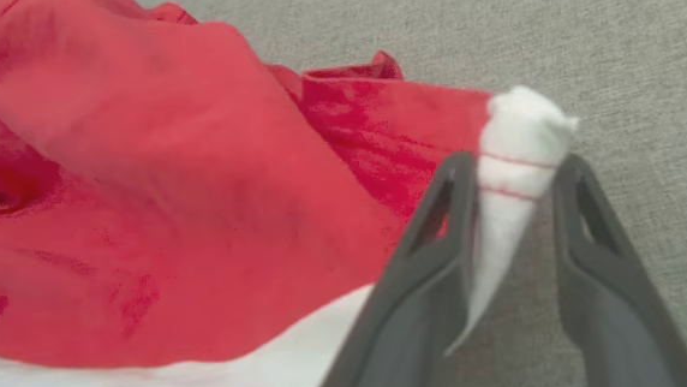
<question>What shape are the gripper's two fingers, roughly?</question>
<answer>Long and tapered.</answer>
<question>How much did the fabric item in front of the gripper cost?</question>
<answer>Can't tell from the photo.</answer>
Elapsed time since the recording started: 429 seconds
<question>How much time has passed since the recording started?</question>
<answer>429 seconds.</answer>
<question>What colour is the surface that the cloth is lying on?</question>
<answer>The surface under the cloth is grey.</answer>
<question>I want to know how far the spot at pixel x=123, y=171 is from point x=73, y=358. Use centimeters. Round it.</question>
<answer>As the crow flies, the spot at pixel x=123, y=171 to point x=73, y=358 is 5 cm.</answer>
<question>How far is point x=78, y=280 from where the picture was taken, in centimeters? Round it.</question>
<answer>Point x=78, y=280 appears at a camera distance of 20 cm.</answer>
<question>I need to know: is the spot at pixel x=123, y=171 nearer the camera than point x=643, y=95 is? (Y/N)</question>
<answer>N</answer>
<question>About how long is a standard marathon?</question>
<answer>A standard marathon is about 42.2 kilometres long.</answer>
